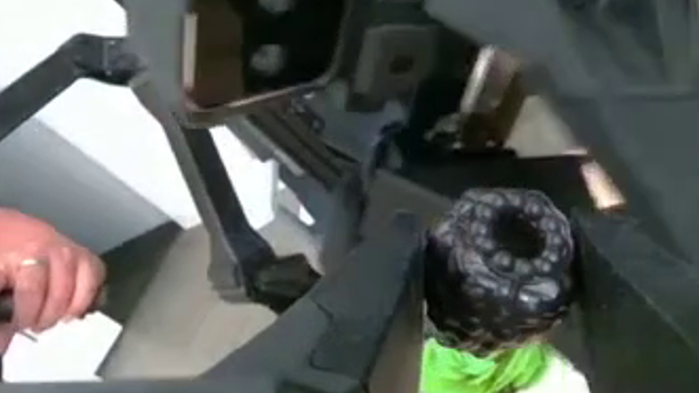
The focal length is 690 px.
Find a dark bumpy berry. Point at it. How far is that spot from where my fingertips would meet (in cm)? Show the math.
Where the fingertips would meet: pixel (505, 238), depth ≈ 10.9 cm
Dark bumpy berry: pixel (499, 244), depth ≈ 9.8 cm
Ahead = object depth - fingertip depth = 9.8 - 10.9 = -1.1 cm
Right of the fingertips ≈ -0.2 cm
Down from the fingertips ≈ -0.1 cm
Straight-line distance = sqrt(ahead^2 + right^2 + down^2) = sqrt((-1.1)^2 + (-0.2)^2 + (-0.1)^2) = 1.1 cm
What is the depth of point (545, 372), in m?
0.434
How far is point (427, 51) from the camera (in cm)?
14.9
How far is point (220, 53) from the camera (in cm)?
13.0
